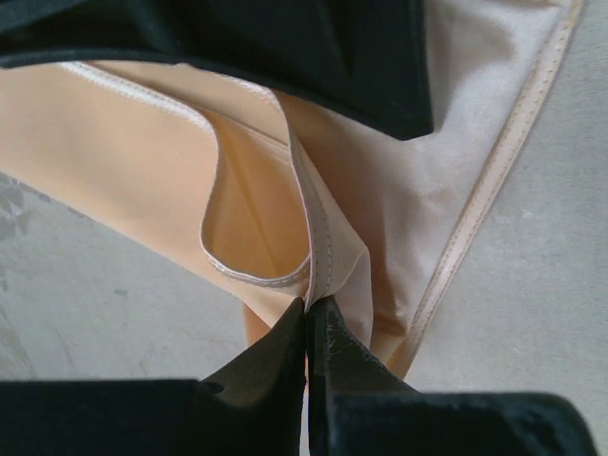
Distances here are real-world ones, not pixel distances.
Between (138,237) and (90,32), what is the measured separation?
123mm

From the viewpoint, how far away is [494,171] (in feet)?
0.484

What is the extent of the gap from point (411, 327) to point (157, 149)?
139 mm

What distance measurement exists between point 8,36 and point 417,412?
0.370 feet

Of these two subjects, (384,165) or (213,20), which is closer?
(213,20)

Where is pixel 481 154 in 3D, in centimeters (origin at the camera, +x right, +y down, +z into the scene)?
(6.3, -2.6, 14.7)

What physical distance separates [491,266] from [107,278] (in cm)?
22.9

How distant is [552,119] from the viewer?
0.436 feet

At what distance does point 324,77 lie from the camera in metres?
0.123

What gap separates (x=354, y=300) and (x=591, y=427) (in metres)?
0.129

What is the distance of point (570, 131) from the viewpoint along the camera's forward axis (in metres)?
0.132

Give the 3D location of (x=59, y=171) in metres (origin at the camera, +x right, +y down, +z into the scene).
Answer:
(-0.114, -0.027, 0.207)

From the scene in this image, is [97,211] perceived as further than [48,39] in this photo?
Yes

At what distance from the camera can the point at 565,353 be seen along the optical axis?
16.8cm

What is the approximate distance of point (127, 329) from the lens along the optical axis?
29.4cm

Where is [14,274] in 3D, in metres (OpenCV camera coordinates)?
(-0.208, 0.034, 0.320)

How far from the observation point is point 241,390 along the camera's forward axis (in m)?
0.074

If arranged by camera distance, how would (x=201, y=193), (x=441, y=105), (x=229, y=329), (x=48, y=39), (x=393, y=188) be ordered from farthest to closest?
(x=229, y=329) > (x=201, y=193) > (x=393, y=188) > (x=441, y=105) > (x=48, y=39)

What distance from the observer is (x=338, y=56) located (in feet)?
0.385

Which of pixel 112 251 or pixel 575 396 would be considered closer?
pixel 575 396

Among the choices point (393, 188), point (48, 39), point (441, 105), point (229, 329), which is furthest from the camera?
point (229, 329)

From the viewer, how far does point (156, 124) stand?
0.186 m

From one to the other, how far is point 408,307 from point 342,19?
0.126 m
